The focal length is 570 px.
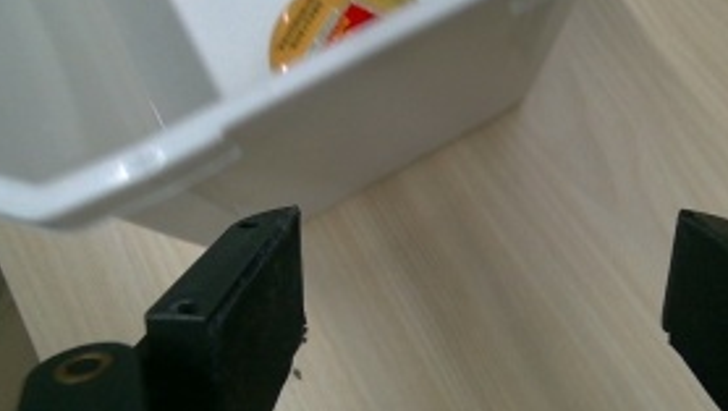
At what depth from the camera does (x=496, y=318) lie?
0.234 m

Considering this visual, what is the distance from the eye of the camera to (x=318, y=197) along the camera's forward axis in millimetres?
226

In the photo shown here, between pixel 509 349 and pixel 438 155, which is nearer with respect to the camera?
pixel 509 349

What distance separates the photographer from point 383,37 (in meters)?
0.126

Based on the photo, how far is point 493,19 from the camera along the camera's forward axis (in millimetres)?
141

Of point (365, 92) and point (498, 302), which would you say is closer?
point (365, 92)

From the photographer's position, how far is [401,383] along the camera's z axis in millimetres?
233

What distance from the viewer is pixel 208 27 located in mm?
275

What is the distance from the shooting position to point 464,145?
0.828 feet

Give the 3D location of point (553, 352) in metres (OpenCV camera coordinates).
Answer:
(0.079, 0.061, 0.229)

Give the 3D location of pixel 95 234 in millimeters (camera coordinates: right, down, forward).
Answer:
(-114, 12, 259)

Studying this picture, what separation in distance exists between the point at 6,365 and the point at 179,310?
1.005 ft

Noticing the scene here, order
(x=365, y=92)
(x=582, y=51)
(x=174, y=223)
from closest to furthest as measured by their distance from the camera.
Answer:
1. (x=365, y=92)
2. (x=174, y=223)
3. (x=582, y=51)

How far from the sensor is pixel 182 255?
0.828 feet

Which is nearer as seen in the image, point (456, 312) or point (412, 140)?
point (412, 140)

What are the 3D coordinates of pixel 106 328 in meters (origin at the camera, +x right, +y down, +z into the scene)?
(-0.106, 0.051, 0.249)

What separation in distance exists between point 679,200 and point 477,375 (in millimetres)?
117

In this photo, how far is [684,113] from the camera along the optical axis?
9.64 inches

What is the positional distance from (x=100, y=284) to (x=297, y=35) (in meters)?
0.134

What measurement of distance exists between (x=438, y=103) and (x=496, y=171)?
70 mm

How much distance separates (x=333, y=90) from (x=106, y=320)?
0.169m

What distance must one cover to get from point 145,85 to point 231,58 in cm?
4.1

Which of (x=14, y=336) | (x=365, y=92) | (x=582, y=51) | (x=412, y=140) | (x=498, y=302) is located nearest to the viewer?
(x=365, y=92)
